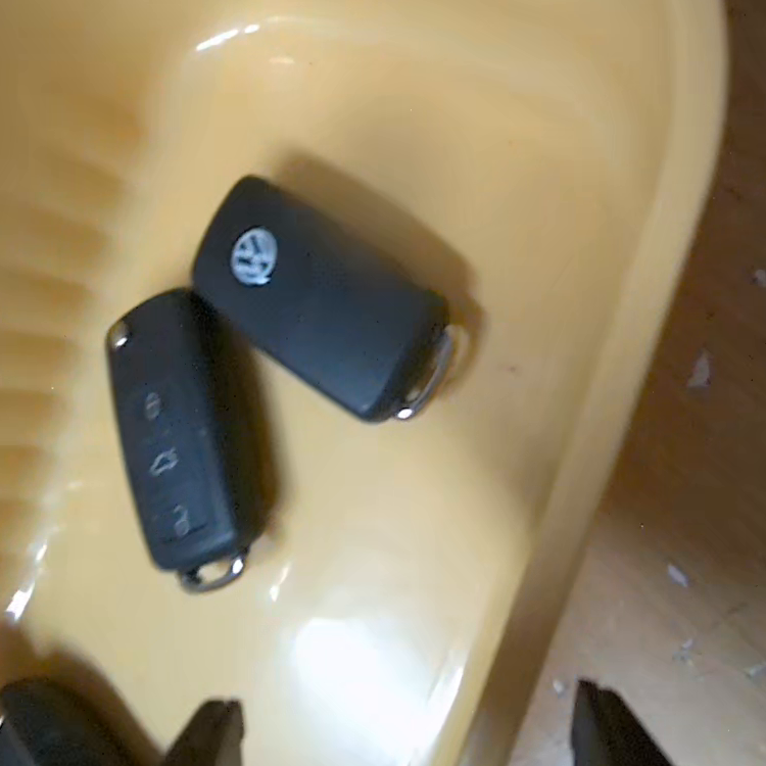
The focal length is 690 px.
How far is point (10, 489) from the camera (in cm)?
19.4
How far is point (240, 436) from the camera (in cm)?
17.0
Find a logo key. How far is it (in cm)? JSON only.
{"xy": [319, 299], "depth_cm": 15.4}
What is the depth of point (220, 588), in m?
0.18
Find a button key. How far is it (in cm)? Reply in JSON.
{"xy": [188, 430], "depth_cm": 16.5}
